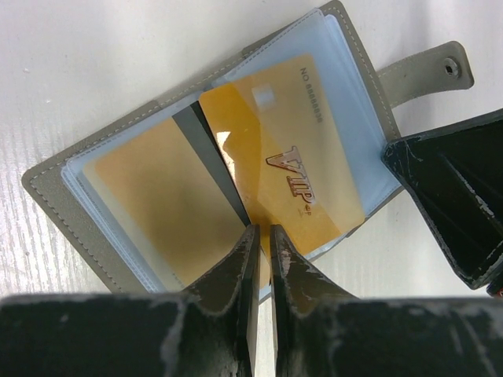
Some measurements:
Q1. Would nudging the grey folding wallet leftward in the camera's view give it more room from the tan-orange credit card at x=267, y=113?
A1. No

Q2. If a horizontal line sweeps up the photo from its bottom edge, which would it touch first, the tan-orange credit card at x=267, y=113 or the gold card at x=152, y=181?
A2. The gold card

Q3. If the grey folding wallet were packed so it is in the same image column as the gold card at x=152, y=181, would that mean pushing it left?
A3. Yes

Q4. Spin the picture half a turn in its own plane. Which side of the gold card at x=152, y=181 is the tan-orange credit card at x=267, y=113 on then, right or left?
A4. Left

